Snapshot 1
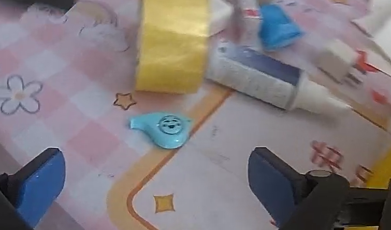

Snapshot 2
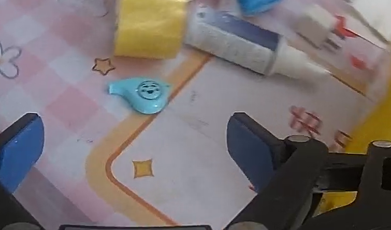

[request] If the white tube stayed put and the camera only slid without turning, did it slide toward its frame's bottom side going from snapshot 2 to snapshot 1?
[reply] No
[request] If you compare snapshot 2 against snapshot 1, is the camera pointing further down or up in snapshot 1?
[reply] Up
